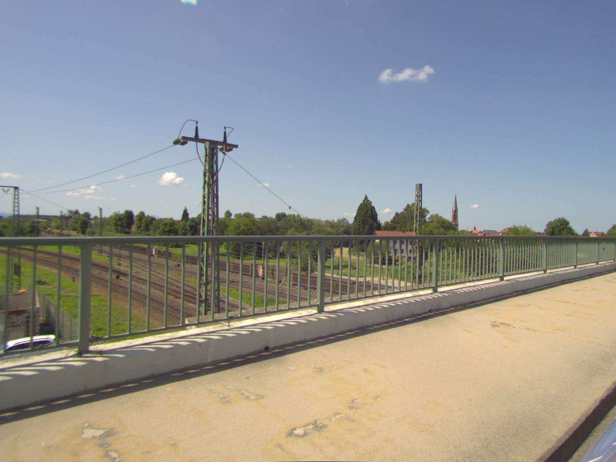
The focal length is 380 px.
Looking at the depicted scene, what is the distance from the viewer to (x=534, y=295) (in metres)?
7.20

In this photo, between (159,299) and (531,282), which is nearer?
(531,282)

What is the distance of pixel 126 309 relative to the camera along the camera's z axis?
40.9 meters

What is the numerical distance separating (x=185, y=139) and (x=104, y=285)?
157 ft

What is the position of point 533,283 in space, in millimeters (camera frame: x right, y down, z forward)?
(4944, 1112, 8236)

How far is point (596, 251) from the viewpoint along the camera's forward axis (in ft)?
39.9

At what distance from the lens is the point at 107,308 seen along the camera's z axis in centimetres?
4143

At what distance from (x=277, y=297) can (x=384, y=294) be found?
13.9m

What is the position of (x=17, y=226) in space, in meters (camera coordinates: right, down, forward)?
(-33.94, -0.57, 46.00)

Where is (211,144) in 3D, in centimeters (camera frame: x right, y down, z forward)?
(-408, -350, 1625)

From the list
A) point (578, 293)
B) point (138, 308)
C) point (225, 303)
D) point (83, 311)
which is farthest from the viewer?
point (225, 303)

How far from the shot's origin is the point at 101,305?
141 ft

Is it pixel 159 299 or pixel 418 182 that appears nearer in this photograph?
pixel 418 182

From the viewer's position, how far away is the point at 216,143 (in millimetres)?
16355

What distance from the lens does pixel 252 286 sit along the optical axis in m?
58.7

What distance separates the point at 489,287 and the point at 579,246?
5.98m

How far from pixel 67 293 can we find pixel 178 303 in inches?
599

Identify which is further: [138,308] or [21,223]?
[21,223]

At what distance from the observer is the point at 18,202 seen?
46014mm

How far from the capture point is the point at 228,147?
17.4 meters

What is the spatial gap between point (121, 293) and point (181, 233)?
51854 millimetres

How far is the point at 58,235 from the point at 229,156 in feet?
47.9

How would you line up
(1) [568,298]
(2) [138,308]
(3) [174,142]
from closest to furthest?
(1) [568,298] < (3) [174,142] < (2) [138,308]
